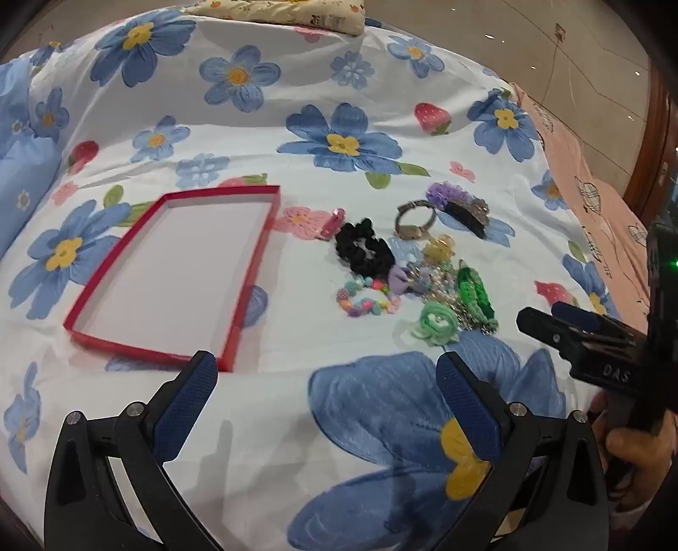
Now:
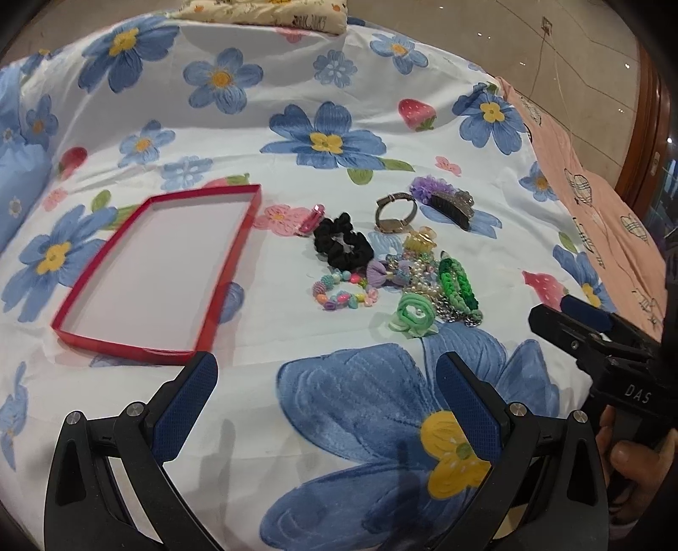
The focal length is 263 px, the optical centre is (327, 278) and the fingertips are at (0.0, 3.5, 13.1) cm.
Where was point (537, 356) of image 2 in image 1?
[548, 365]
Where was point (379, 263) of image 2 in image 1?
[400, 270]
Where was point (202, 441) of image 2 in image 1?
[232, 447]
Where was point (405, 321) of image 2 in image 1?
[427, 329]
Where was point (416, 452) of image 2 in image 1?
[436, 456]
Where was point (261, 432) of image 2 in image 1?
[292, 438]
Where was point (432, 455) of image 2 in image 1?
[451, 459]
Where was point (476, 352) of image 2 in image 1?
[493, 361]
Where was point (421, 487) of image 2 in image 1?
[440, 489]
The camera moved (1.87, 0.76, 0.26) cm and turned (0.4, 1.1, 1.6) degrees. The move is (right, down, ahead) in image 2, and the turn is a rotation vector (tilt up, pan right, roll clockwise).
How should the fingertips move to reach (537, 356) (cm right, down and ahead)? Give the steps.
Same point in image 1: (548, 365)
Lens distortion: too large to triangulate
Depth ≈ 19.5 cm
Right of the camera ≈ 21.7 cm
Down from the camera ≈ 7.9 cm
Offset = (right, down, depth) - fingertips = (21.7, 7.9, 19.5) - (0.0, 3.5, 13.1) = (21.7, 4.4, 6.4) cm
Is that point where the fingertips would close? no
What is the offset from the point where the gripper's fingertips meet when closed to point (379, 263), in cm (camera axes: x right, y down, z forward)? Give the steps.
Same point in image 1: (400, 270)
Lens distortion: too large to triangulate
Depth ≈ 27.6 cm
Right of the camera = (x - centre x) · depth / focal length = (379 - 327) · 27.6 / 263 = 5.5 cm
Down from the camera = (y - centre y) · depth / focal length = (263 - 278) · 27.6 / 263 = -1.6 cm
Offset = (right, down, depth) - fingertips = (5.5, -1.6, 27.6) - (0.0, 3.5, 13.1) = (5.5, -5.1, 14.5) cm
Is that point where the fingertips would close? no
